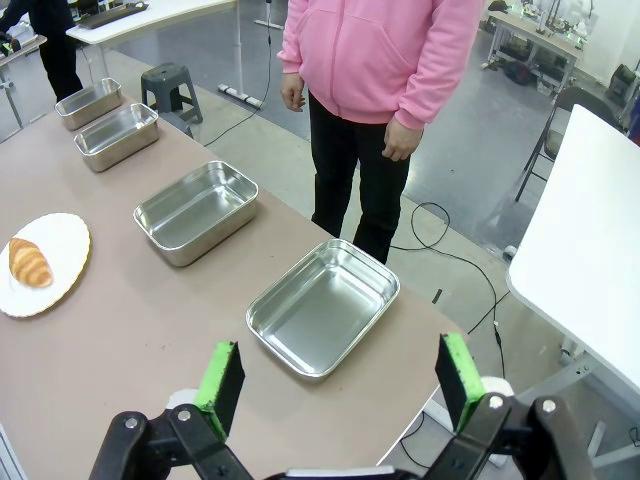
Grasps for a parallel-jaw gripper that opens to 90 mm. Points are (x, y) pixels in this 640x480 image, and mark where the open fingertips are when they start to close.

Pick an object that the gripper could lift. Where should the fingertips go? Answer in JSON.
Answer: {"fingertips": [[302, 252], [308, 296]]}

